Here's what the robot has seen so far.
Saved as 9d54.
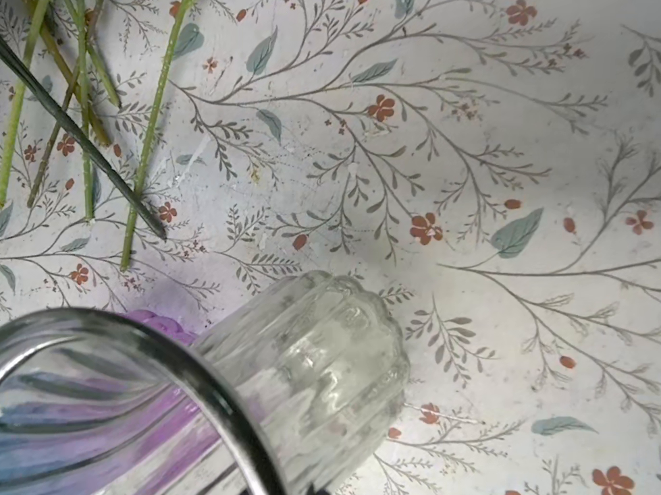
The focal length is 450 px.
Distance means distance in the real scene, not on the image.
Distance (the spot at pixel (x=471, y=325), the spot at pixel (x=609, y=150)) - 0.116 m
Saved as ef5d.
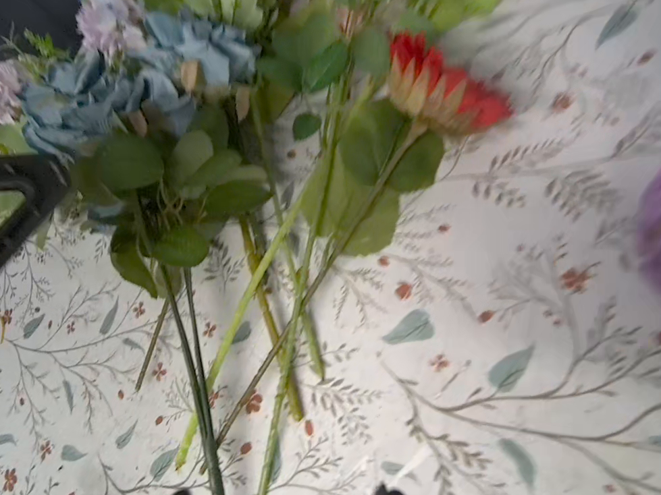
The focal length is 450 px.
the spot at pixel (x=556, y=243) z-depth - 0.282 m
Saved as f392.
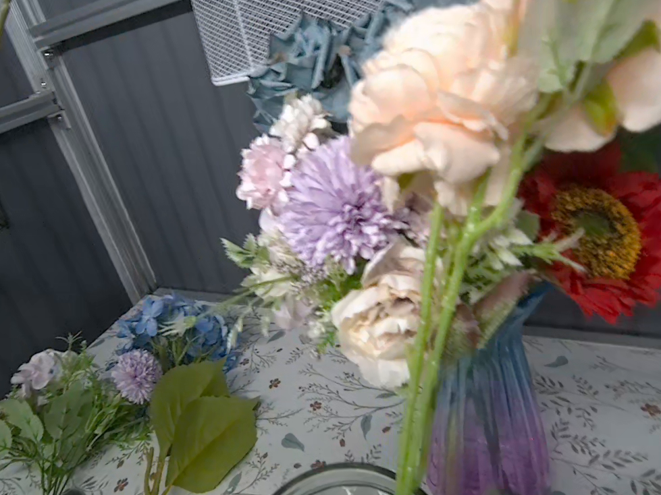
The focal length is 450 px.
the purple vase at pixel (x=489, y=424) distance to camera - 0.353 m
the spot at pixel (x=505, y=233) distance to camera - 0.187 m
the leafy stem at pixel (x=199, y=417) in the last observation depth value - 0.513 m
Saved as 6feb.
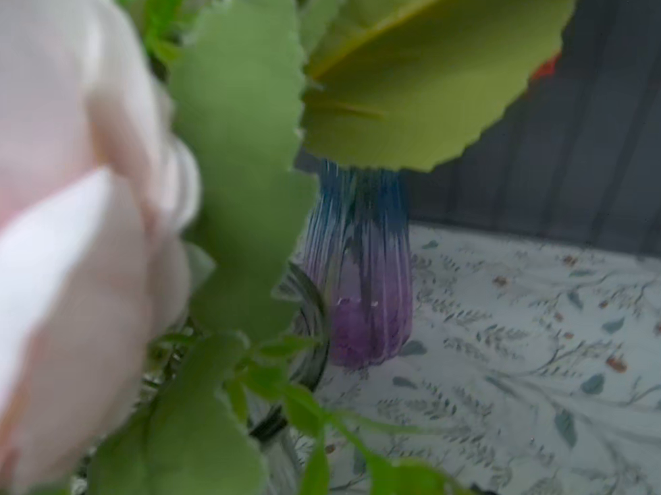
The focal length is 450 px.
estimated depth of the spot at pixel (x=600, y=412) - 0.380 m
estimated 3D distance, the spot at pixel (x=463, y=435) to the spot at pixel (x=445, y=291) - 0.166 m
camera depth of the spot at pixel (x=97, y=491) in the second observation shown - 0.340 m
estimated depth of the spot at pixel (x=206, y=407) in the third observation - 0.522 m
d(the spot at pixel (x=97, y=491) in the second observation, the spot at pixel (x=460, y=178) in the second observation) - 0.354 m
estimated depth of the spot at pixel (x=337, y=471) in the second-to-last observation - 0.222 m
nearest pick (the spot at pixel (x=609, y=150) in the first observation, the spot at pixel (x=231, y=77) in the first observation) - the spot at pixel (x=609, y=150) in the first observation
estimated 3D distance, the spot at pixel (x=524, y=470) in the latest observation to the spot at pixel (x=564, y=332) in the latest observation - 0.157 m
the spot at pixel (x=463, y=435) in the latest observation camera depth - 0.360 m
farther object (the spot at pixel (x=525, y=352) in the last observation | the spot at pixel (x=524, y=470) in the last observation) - the spot at pixel (x=525, y=352) in the last observation
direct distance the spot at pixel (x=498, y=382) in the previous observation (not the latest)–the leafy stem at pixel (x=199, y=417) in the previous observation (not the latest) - 0.337 m
